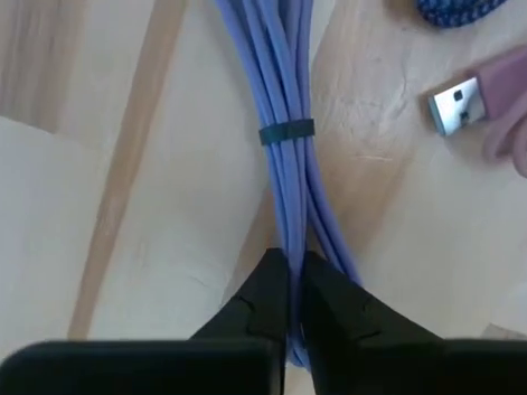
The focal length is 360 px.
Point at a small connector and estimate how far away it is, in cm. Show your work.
Location: (457, 107)
Edges: (435, 118), (481, 97)
Size in pixels = √((481 − 435)² + (118 − 97)²) = 51 px
True size ≈ 1.4 cm
Distance from the camera = focal length × true size ÷ size in pixels = 360 × 1.4 ÷ 51 = 9.9 cm
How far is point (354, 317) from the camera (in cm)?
6.6
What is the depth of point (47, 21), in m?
0.100
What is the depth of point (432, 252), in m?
0.114
